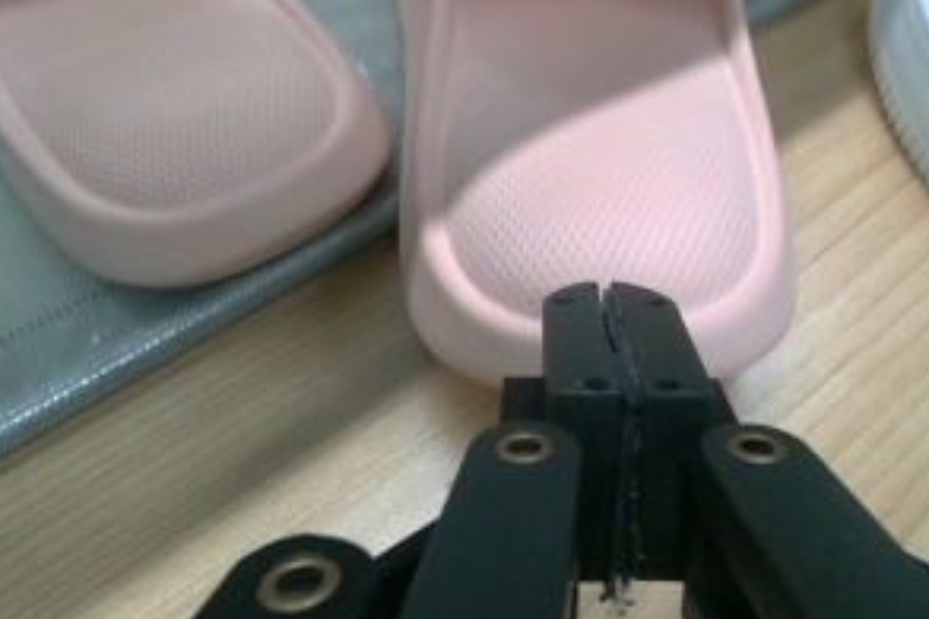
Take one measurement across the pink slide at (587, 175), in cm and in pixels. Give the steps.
Real size ≈ 8.3 cm
Opposite edges: (403, 178), (774, 173)
Apparent size = √((774 − 403)² + (178 − 173)²) = 371 px
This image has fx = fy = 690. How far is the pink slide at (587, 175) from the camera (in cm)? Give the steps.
Distance = focal length × real size ÷ apparent size = 690 × 8.3 ÷ 371 = 15.4 cm
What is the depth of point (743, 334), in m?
0.13
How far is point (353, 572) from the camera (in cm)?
6.1
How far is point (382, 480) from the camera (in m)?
0.16
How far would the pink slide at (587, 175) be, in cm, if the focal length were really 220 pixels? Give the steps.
Distance = focal length × real size ÷ apparent size = 220 × 8.3 ÷ 371 = 4.9 cm
